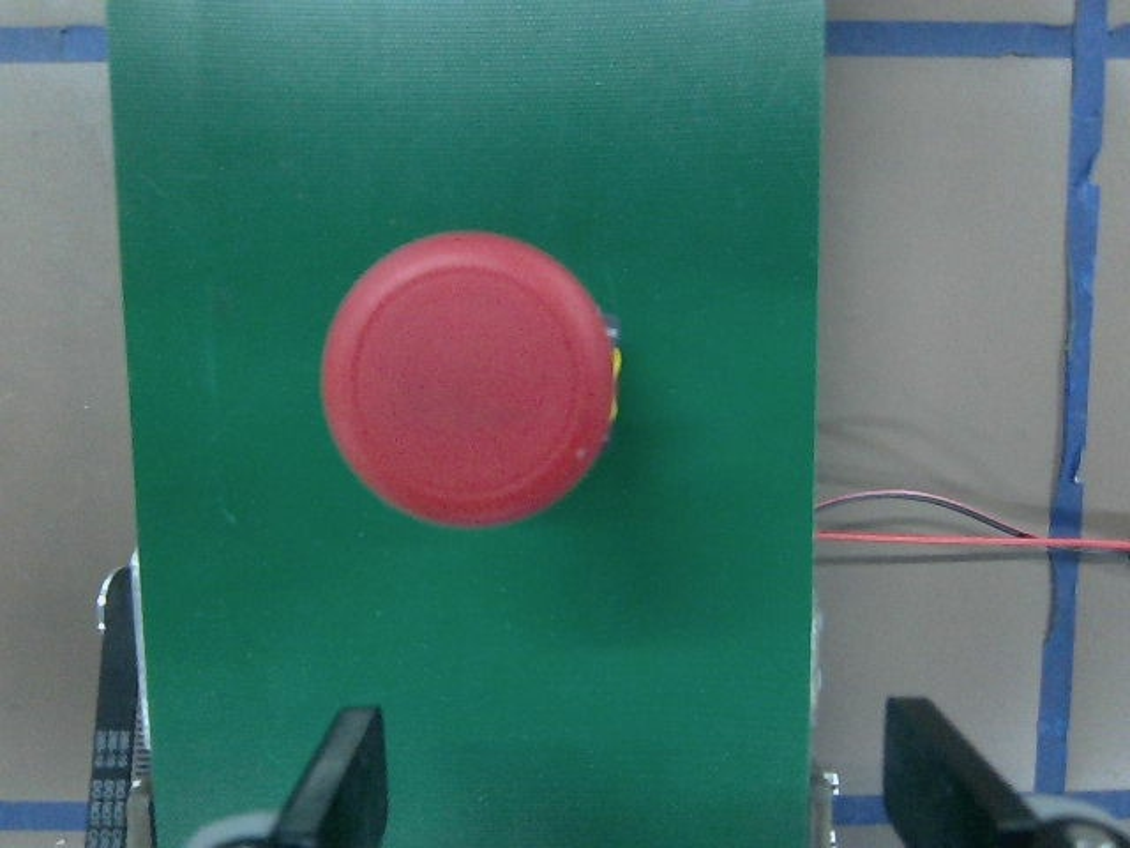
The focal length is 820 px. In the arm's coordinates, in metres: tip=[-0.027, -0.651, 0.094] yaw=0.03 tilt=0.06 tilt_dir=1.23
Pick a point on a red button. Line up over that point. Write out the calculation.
Red button: at (468, 387)
Going straight down, the gripper lands at: (619, 676)
Offset right in the picture ≈ -0.027 m
Offset up in the picture ≈ 0.066 m
Picture right, in the arm's axes = (cos(yaw), sin(yaw)) = (cos(0.03), sin(0.03)) = (1.000, 0.030)
Picture up, in the arm's axes = (-sin(yaw), cos(yaw)) = (-0.030, 1.000)
Move = offset right × picture right + offset up × picture up = -0.027 × (1.000, 0.030) + 0.066 × (-0.030, 1.000) = (-0.029, 0.065) m
Target = tip + move = (-0.027, -0.651) + (-0.029, 0.065) = (-0.056, -0.586) m
Length of the move = √((-0.029)² + 0.065²) = 0.071 m
Lined up already (within 0.02 m)? 0.071 ≥ 0.02, so no
